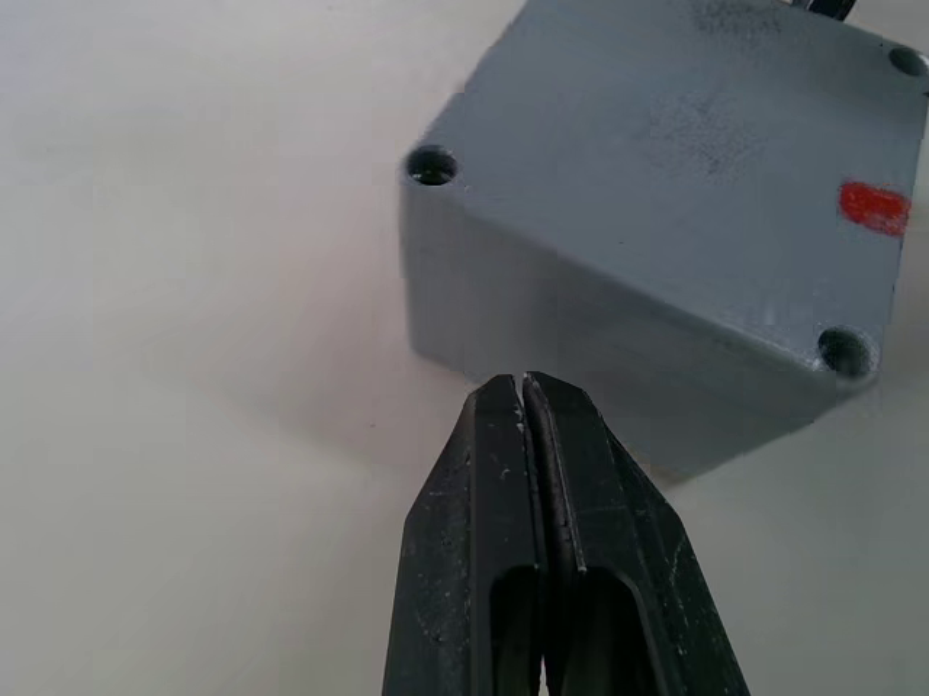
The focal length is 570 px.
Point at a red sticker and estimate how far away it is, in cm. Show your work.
Position in the image: (878, 209)
Edges: (840, 198), (908, 218)
Size in pixels = √((908 - 840)² + (218 - 198)²) = 71 px
Physical size ≈ 1.1 cm
Depth = focal length × physical size / size in pixels = 570 × 1.1 / 71 = 8.8 cm
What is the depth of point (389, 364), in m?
0.132
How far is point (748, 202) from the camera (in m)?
0.089
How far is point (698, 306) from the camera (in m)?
0.079
